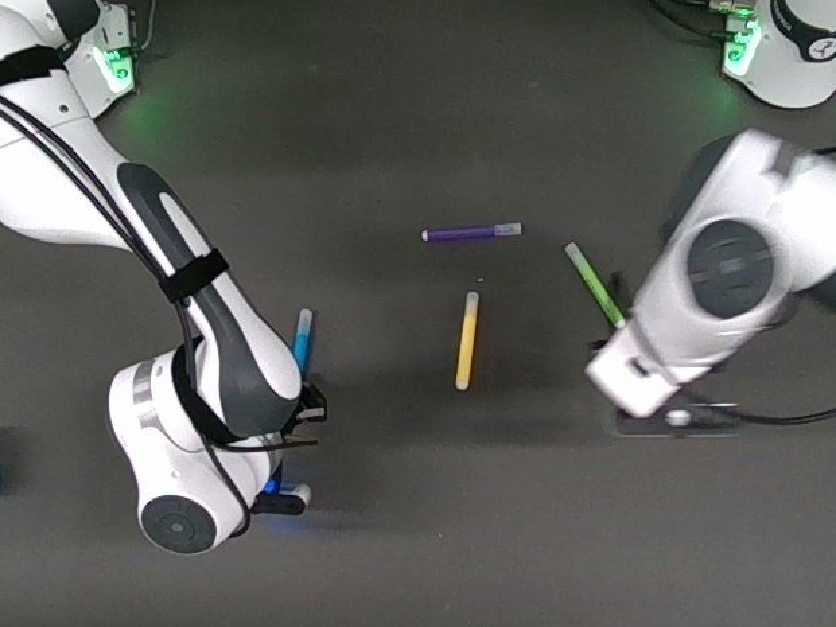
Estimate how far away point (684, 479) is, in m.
1.052
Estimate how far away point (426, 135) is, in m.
1.225
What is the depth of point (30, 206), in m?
0.693
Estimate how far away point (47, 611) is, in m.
1.023
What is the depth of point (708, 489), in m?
1.045
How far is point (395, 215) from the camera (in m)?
1.194
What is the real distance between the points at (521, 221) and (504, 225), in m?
0.025
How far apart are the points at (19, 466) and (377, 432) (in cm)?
44.5
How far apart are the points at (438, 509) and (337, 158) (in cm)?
50.9
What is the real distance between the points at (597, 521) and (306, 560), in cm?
34.6
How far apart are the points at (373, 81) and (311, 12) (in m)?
0.157
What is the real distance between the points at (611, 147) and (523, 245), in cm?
19.8
